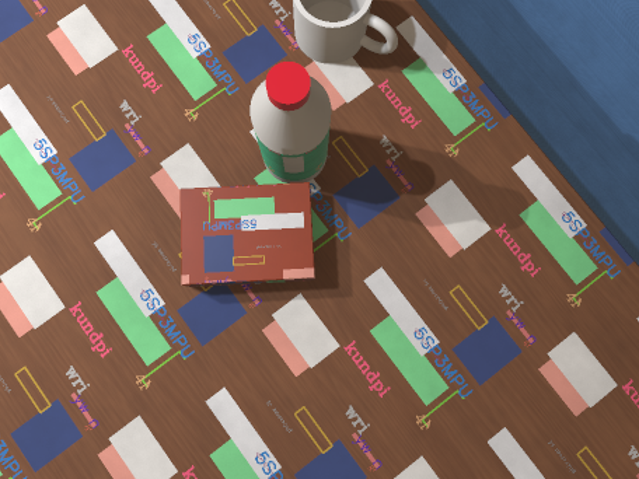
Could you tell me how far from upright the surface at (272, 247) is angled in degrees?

90 degrees

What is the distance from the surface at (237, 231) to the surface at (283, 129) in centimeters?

12.3 cm

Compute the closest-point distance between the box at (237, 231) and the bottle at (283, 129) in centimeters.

0.7 cm

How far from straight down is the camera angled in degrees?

8 degrees

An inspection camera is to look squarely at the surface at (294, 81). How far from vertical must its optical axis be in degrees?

0 degrees

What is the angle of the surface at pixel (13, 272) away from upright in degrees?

90 degrees

